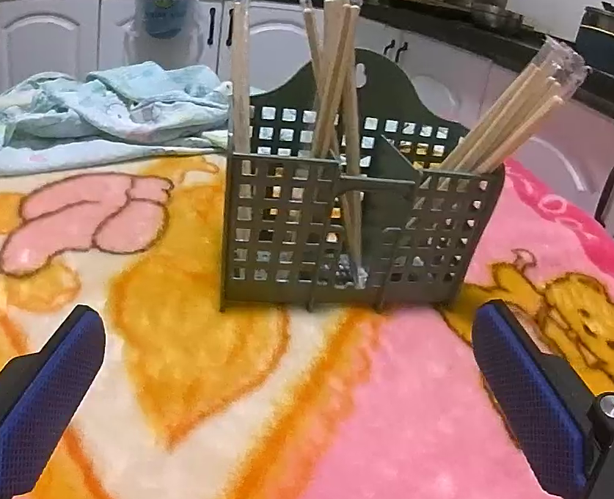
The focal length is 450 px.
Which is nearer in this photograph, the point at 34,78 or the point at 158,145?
the point at 158,145

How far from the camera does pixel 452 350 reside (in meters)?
0.288

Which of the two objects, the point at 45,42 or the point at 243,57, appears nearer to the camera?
the point at 243,57

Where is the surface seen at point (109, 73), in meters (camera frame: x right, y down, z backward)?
(-0.270, -0.236, -0.542)

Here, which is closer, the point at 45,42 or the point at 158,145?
the point at 158,145

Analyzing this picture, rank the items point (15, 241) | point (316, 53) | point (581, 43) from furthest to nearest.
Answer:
point (581, 43) → point (15, 241) → point (316, 53)

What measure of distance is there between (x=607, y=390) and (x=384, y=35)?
3.736 feet

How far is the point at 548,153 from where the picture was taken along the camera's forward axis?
0.658m

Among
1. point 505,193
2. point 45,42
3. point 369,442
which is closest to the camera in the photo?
point 369,442

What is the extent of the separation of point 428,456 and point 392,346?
8.4 cm

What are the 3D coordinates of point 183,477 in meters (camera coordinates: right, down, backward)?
(-0.055, 0.108, -0.186)

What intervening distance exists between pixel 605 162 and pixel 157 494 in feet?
2.184

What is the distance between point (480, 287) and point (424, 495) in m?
0.201

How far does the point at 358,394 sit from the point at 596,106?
57.2cm

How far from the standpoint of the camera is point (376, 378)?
0.852ft

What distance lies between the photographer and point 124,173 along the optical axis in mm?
421

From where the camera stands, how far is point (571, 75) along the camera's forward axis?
21.0cm

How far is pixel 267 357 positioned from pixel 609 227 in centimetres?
55.2

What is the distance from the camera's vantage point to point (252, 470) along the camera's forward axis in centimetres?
19.7

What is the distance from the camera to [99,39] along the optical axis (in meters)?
1.230

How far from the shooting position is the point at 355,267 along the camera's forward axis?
301 mm

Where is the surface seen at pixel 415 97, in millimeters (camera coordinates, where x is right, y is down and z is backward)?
(80, -108, -308)

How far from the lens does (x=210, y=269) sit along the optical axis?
32.1cm
